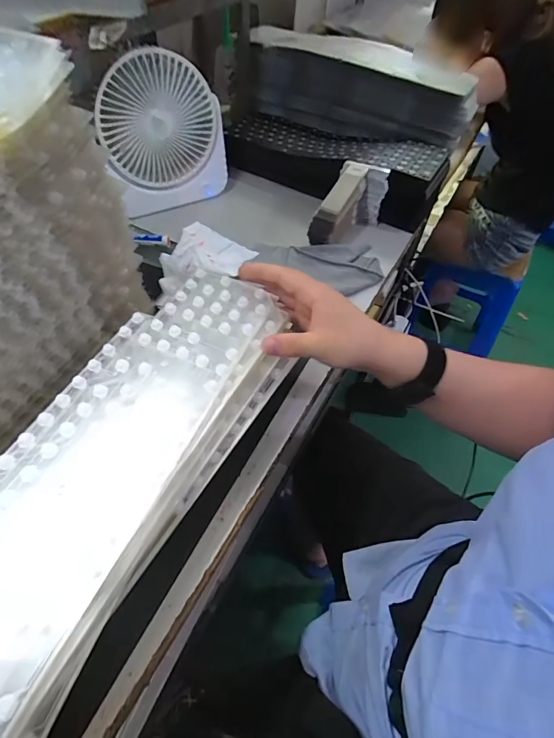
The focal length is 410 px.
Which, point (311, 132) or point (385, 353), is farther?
point (311, 132)

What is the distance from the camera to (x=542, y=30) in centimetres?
89.5

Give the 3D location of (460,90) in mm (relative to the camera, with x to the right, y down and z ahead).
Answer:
(303, -459, 672)

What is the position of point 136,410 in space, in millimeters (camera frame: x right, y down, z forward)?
(-111, 33, 322)

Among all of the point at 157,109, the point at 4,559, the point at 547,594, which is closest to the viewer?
the point at 547,594

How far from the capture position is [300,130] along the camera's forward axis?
2.488 ft

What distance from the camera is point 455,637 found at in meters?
0.27

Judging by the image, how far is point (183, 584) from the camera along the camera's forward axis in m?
0.33

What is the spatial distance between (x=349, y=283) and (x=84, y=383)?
366 millimetres

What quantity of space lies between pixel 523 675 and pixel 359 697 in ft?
0.75

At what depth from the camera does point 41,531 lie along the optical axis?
0.866 ft

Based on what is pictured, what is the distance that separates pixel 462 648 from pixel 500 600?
0.04 meters

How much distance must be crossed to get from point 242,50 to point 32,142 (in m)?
0.56

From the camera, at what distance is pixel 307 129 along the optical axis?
76.2 centimetres

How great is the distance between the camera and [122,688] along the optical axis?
0.28m

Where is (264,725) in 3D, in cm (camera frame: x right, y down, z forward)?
(-1.4, 40.0, 45.8)

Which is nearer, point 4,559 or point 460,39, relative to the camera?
point 4,559

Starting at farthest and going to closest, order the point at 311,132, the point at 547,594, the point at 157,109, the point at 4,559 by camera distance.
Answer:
the point at 311,132 → the point at 157,109 → the point at 4,559 → the point at 547,594

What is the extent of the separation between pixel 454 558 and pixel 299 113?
0.81 meters

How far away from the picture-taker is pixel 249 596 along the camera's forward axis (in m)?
1.14

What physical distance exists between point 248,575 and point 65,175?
3.653 ft

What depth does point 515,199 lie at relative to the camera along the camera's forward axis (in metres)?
1.18

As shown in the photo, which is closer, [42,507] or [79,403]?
[42,507]
